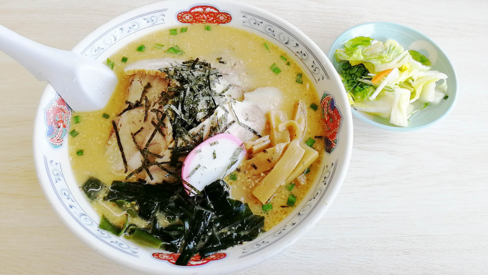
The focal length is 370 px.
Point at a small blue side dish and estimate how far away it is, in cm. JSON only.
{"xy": [407, 43], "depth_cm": 31.5}
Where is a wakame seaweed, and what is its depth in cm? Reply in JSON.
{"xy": [187, 217], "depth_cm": 21.8}
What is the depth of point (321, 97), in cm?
24.7
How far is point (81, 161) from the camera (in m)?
0.23
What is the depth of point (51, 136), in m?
0.22
